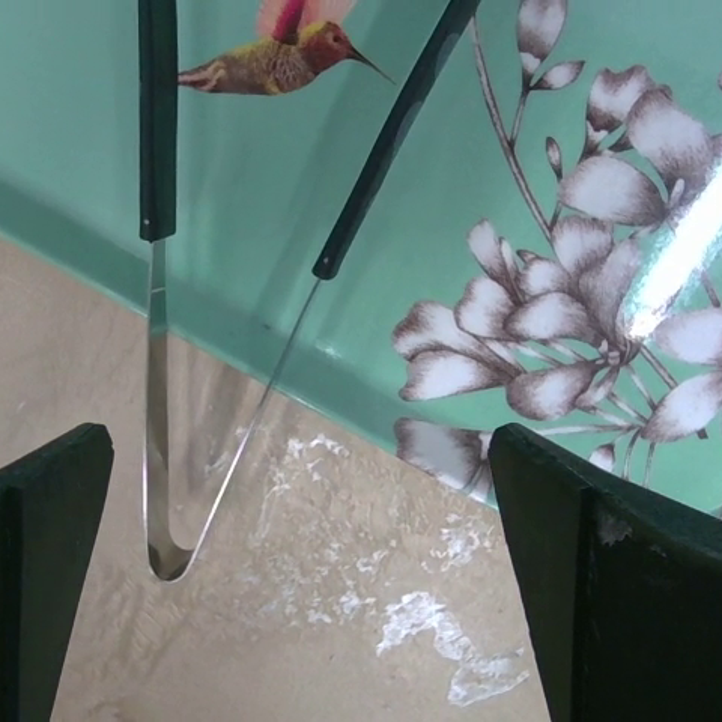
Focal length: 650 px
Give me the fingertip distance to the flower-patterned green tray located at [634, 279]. 12.0 centimeters
